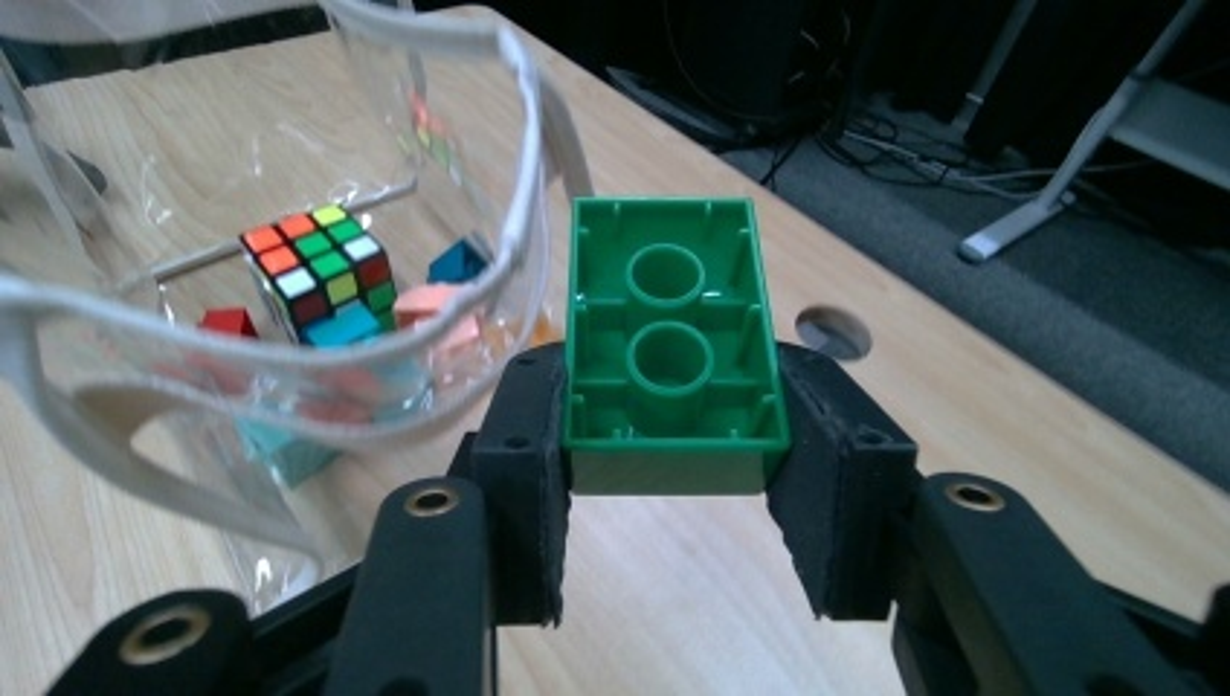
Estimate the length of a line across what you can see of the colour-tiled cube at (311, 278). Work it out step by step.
True span: about 6.1 cm
Edge pixels: (263, 291), (387, 260)
Span in the image = sqrt((387 - 263)^2 + (291 - 260)^2) = 128 px
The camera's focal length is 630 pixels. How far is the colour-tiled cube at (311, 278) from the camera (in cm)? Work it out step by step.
Distance from the camera = focal length * true span / span in the image = 630 * 6.1 / 128 = 30.0 cm
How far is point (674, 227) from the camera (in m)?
0.098
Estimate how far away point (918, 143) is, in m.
1.929
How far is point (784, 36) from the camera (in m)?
1.573
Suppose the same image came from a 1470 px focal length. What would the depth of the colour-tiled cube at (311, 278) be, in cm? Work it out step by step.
Distance from the camera = focal length * true span / span in the image = 1470 * 6.1 / 128 = 70.1 cm
